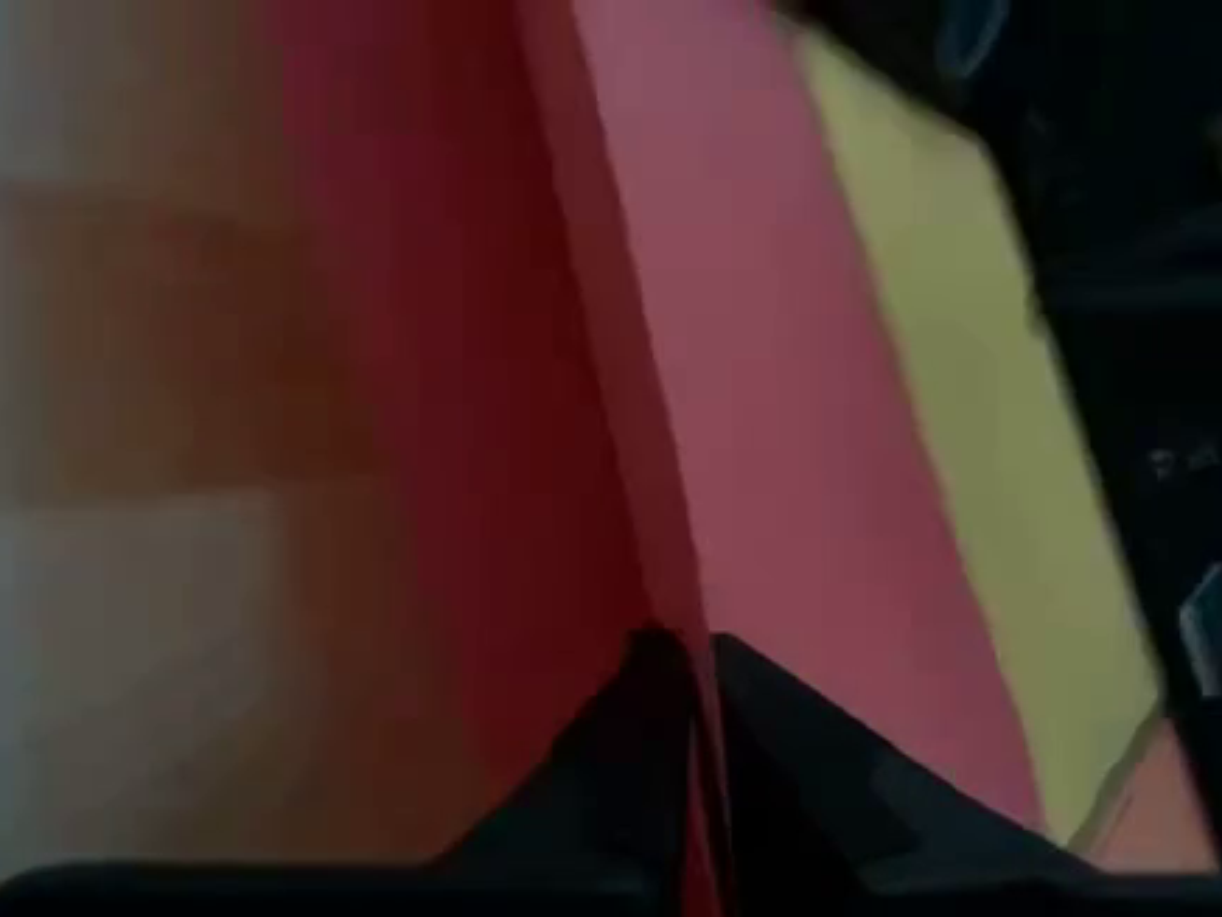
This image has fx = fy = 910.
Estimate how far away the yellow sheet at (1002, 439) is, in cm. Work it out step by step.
Actual size ≈ 32.4 cm
Endpoints: (889, 89), (1110, 769)
Size in the image = √((1110 - 889)² + (769 - 89)²) = 715 px
Distance = focal length × actual size / size in the image = 910 × 32.4 / 715 = 41.2 cm
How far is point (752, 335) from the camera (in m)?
0.262
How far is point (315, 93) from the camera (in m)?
0.160
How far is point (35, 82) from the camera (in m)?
0.123
